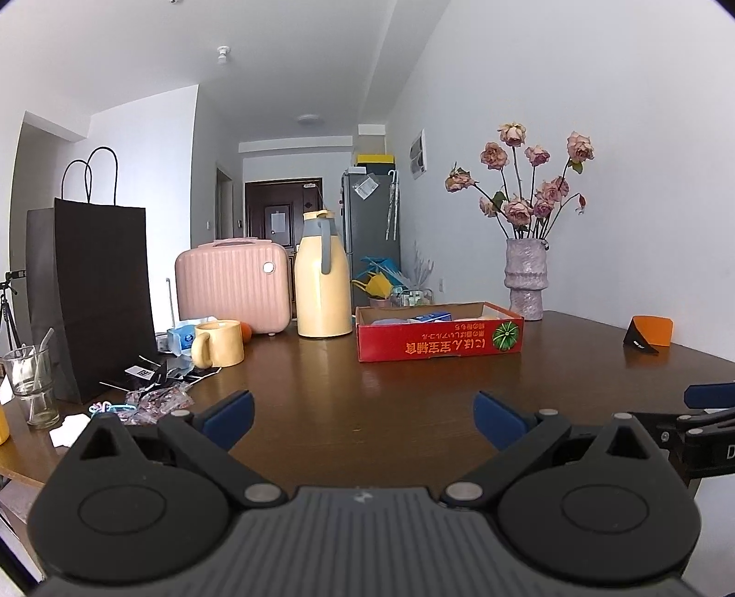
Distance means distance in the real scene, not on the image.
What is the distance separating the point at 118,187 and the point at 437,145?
9.545ft

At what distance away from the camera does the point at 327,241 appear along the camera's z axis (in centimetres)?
77.9

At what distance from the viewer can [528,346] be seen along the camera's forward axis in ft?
2.23

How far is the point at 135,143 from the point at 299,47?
179.8cm

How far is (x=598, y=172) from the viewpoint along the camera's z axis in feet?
2.68

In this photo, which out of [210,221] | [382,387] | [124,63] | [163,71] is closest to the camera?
[382,387]

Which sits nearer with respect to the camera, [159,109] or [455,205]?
[455,205]

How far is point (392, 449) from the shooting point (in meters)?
0.33

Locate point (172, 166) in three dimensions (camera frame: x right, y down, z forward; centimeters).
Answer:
(-178.9, -122.1, 264.3)

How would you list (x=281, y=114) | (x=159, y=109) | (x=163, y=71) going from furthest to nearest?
(x=281, y=114)
(x=159, y=109)
(x=163, y=71)

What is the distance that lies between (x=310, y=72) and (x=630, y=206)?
9.856 feet

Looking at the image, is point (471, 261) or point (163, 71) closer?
point (471, 261)

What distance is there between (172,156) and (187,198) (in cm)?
46.8

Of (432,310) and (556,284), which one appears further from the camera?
(556,284)

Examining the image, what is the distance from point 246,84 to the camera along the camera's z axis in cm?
277.6

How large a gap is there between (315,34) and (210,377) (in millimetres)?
2682

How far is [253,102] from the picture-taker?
10.586ft

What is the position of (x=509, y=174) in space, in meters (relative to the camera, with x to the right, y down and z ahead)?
(0.623, -0.547, 1.355)

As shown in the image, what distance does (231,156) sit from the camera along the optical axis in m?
4.11

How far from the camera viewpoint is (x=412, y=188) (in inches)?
116.05

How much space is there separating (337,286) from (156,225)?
8.833 ft

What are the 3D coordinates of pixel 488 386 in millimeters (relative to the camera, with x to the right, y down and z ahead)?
(180, 131, 481)

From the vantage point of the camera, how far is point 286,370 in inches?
23.68
